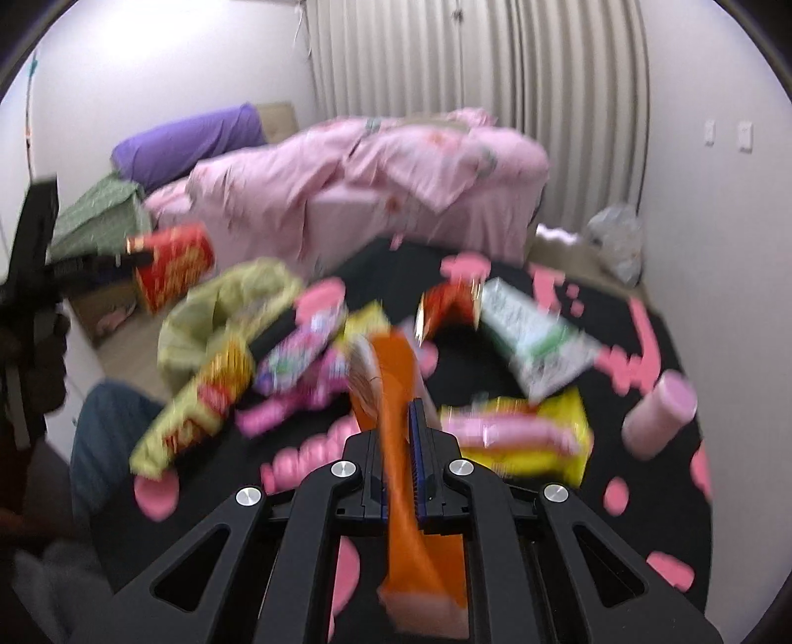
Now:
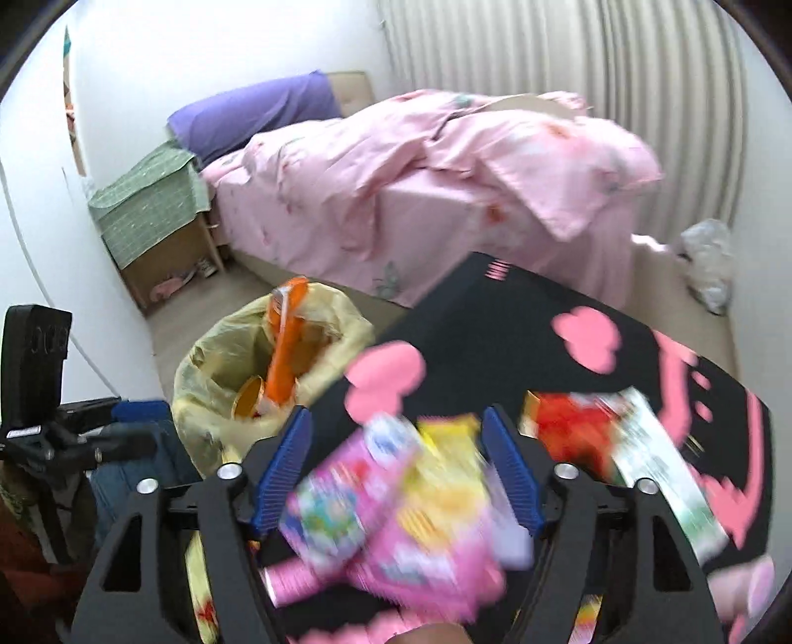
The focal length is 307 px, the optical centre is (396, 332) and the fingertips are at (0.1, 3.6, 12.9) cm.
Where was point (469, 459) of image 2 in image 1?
[379, 319]
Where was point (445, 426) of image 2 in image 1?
[362, 309]
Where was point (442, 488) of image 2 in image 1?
[363, 334]
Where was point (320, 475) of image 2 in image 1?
[281, 345]
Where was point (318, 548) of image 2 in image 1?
[283, 384]
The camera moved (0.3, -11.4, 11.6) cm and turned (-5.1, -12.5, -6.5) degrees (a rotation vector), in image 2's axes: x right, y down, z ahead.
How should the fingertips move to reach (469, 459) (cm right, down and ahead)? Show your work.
Same point in image 1: (379, 319)
Lens distortion: small
Without the rotation = (379, 319) rotated by (5.1, 12.5, 6.5) degrees = (450, 293)
Parallax in y = 293 - 459 = -166 px
Pixels from centre = 293 - 332 = -39 px
Depth = (focal length * move down - pixels from centre * move ahead) / parallax = (307 * (-11.4) - (-39) * 11.6) / (-166) = (-3499.8 - (-452.4)) / (-166) = -3047.4 / (-166) = 18.4 cm
Right of the camera: about 4.7 cm
Down from the camera: about 8.3 cm
From the fingertips = (right, down, depth) - fingertips = (4.7, 8.3, 18.4) - (0.1, 3.6, 12.9) = (4.6, 4.7, 5.5) cm
If I closed now, would that point be between the fingertips? no
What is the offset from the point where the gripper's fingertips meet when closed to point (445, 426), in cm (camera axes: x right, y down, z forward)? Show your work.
Same point in image 1: (362, 309)
Lens distortion: small
Without the rotation = (362, 309) rotated by (5.1, 12.5, 6.5) degrees = (434, 281)
Parallax in y = 281 - 426 = -145 px
Pixels from centre = 281 - 332 = -51 px
Depth = (focal length * move down - pixels from centre * move ahead) / parallax = (307 * (-11.4) - (-51) * 11.6) / (-145) = (-3499.8 - (-591.6)) / (-145) = -2908.2 / (-145) = 20.1 cm
Right of the camera: about 3.3 cm
Down from the camera: about 6.4 cm
From the fingertips = (right, down, depth) - fingertips = (3.3, 6.4, 20.1) - (0.1, 3.6, 12.9) = (3.2, 2.8, 7.2) cm
If I closed now, would that point be between the fingertips? no
